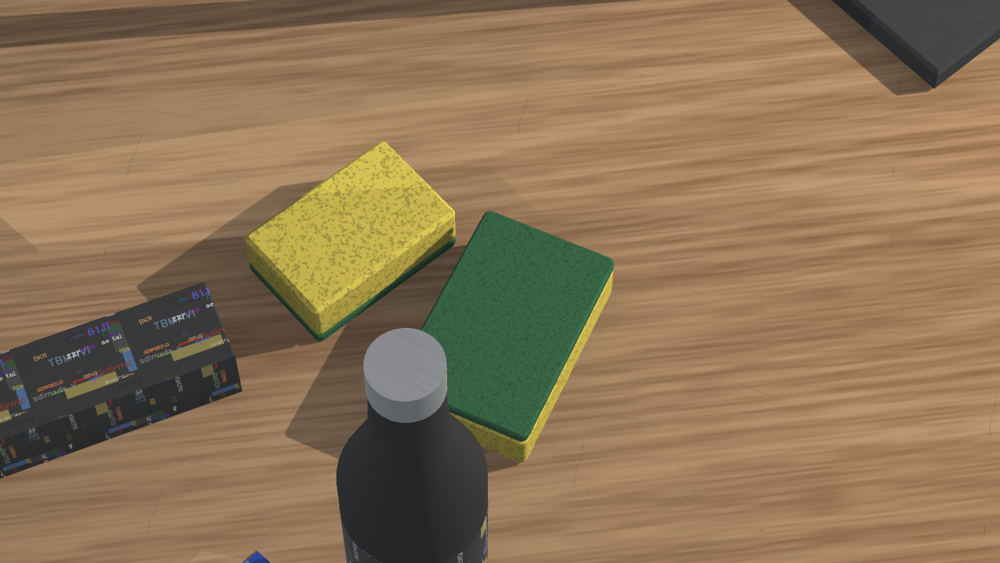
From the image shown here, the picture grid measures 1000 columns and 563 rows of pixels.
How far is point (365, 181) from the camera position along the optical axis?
3.601 ft

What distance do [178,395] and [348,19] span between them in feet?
0.787

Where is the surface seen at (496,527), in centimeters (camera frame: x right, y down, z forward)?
(-0.1, 11.2, 103.9)

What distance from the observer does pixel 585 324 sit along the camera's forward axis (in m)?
1.065

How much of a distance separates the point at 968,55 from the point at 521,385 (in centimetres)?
30.4

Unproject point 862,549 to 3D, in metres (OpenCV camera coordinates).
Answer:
(0.165, 0.122, 1.035)

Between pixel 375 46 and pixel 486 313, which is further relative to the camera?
pixel 375 46

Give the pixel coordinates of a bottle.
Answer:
[411, 464]

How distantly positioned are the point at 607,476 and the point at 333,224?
17.7cm

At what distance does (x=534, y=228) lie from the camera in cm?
108.6

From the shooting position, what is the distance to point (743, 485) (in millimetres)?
1051

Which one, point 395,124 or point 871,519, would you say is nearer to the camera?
point 871,519

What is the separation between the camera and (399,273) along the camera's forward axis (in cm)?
109.3

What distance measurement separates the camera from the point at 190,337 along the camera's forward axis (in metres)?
1.046

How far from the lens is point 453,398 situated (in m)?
1.040

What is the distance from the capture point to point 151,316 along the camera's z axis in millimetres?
1052

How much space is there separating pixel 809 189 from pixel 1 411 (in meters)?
0.406

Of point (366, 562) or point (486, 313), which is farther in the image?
point (486, 313)
